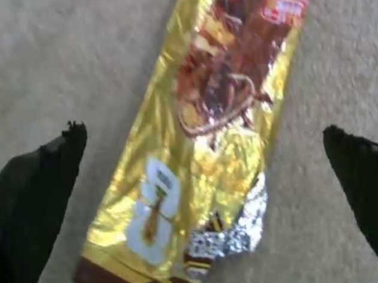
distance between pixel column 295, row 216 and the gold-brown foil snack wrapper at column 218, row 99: 64 mm.
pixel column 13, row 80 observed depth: 148 mm.
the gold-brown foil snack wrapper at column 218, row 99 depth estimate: 150 mm.
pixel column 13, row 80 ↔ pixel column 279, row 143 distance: 146 mm.
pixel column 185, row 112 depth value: 144 mm.
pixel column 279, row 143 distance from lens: 167 mm.
